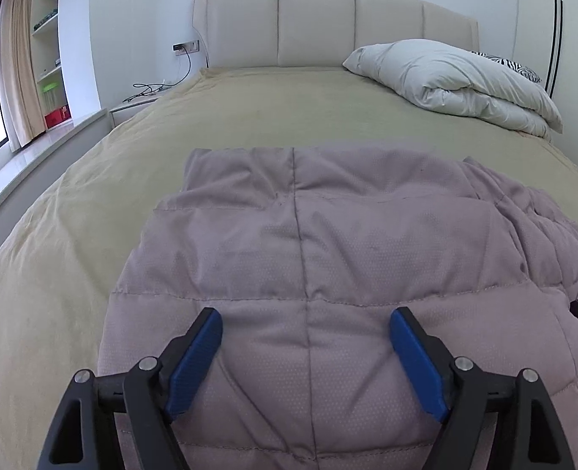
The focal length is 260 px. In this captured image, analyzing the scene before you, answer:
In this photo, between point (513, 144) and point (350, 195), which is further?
point (513, 144)

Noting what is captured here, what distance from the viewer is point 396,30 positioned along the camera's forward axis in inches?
42.06

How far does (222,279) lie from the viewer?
13.0cm

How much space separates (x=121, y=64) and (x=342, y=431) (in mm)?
1917

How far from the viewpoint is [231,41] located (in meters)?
1.158

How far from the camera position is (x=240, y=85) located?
871 mm

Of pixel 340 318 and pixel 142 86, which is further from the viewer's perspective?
pixel 142 86

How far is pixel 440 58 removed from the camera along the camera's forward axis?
0.594 metres

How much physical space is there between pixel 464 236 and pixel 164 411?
7.08 inches

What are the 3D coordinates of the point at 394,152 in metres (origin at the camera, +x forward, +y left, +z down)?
(0.201, -0.089, -0.071)

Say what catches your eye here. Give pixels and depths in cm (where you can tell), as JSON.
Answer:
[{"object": "pale mauve quilted puffer jacket", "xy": [305, 245], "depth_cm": 14.2}, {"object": "beige bed", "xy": [241, 118], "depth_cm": 52.6}, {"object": "padded headboard", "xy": [330, 25], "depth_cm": 109.2}, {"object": "zebra-print pillow", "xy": [512, 65]}, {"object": "folded white duvet", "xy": [453, 80], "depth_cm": 58.7}]

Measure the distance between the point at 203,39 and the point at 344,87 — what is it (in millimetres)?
981

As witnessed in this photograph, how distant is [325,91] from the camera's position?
0.767 metres

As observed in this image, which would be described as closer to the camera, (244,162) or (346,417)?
(346,417)

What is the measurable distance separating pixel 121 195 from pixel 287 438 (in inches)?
13.62

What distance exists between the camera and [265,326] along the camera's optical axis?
111 mm

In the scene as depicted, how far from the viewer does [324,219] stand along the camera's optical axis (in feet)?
0.503

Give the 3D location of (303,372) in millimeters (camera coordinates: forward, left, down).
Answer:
(94, -5, 56)
